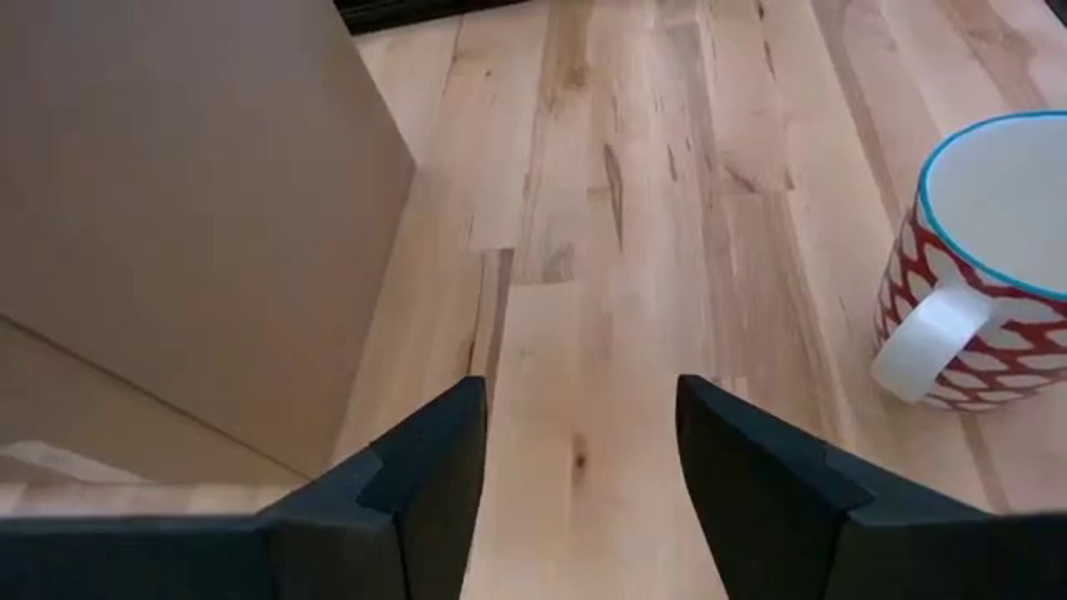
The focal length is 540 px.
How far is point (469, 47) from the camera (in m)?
0.513
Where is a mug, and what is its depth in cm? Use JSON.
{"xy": [972, 292], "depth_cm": 18.3}
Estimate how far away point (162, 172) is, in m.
0.193
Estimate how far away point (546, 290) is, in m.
0.336
